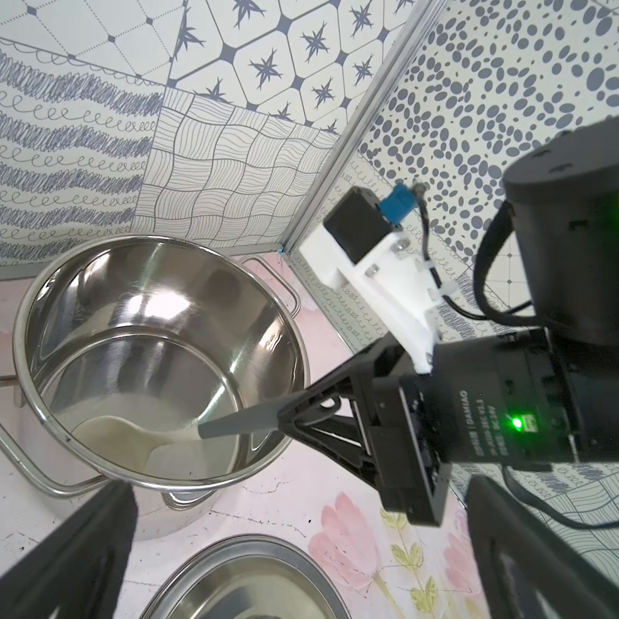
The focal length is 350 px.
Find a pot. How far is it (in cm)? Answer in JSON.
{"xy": [157, 338], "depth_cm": 49.5}
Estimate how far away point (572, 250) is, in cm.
11.4
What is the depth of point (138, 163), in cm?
48.6
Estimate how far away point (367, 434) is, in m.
0.172
